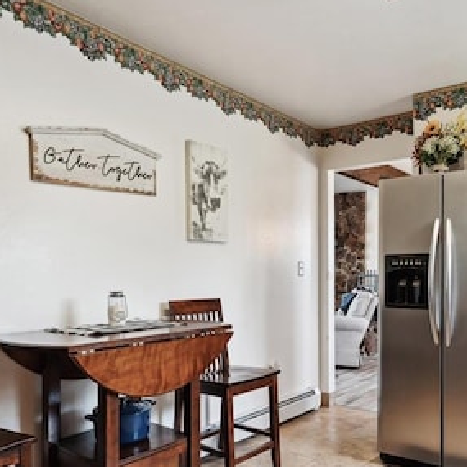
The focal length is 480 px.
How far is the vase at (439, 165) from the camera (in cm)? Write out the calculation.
Opposite edges: (418, 167), (465, 162)
True size ~ 26.2 cm
Apparent size = sqrt((465 - 418)**2 + (167 - 162)**2) = 47 px
Distance = focal length * true size / apparent size = 480 * 26.2 / 47 = 267.6 cm
